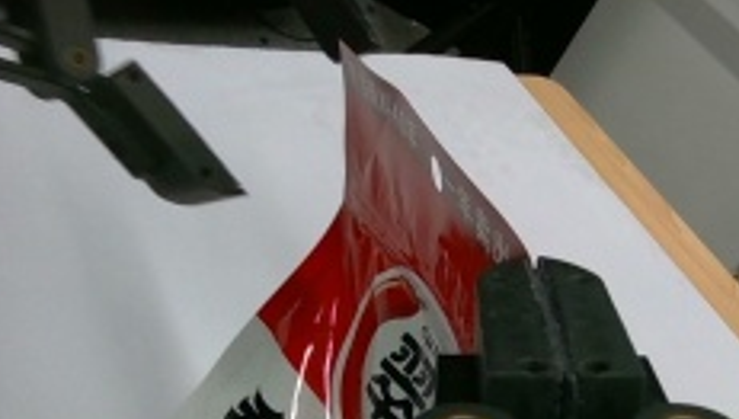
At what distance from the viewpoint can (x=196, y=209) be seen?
0.386m

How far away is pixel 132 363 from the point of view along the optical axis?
12.14 inches

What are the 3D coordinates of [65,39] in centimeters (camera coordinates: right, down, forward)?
(-6.6, -3.7, 16.8)

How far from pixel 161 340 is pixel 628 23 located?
5.106 feet

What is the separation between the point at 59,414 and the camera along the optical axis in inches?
11.12

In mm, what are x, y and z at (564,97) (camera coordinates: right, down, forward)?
(187, -107, 656)

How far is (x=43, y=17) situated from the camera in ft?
0.543

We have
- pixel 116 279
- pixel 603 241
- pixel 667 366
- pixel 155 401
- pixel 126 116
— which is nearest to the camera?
pixel 126 116

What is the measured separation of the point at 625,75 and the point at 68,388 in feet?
5.209

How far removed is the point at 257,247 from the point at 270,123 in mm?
113

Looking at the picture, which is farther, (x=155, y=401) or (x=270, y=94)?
(x=270, y=94)

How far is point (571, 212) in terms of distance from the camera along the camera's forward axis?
1.627ft

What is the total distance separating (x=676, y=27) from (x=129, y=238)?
1.468 metres

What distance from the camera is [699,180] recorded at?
4.979 feet

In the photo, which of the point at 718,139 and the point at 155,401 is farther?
the point at 718,139

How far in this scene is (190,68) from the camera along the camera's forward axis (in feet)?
1.561

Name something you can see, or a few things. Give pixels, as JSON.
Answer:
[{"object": "printed film", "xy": [324, 369]}]

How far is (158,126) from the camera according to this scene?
0.569 ft
